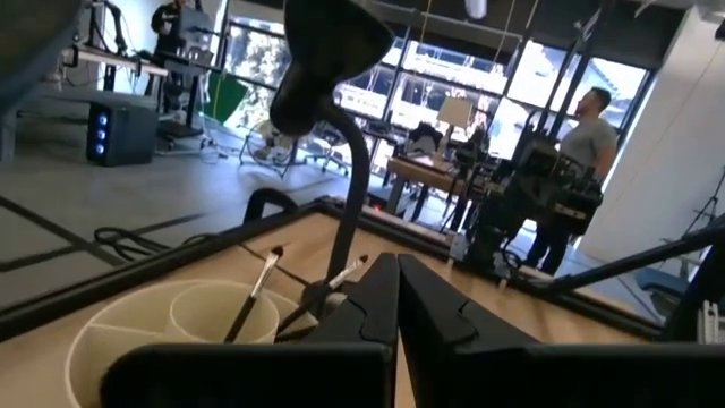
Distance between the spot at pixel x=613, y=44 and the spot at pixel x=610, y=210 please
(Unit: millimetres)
1744 mm
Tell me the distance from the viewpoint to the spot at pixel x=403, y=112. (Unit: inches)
167 in
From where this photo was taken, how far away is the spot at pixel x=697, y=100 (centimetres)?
342 cm
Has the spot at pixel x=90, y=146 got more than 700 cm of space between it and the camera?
No
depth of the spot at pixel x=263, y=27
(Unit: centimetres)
436 cm
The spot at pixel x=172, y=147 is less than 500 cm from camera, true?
Yes
